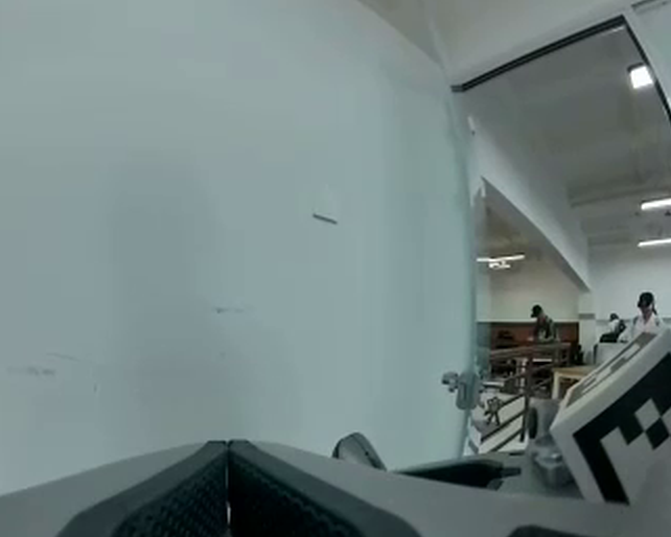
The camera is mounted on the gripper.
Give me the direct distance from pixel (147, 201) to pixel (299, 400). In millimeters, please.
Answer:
607
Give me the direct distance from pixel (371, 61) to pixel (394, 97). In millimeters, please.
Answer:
166
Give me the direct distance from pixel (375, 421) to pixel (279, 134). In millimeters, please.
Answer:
906
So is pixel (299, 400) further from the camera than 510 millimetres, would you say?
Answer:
yes
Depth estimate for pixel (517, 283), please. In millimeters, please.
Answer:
5408
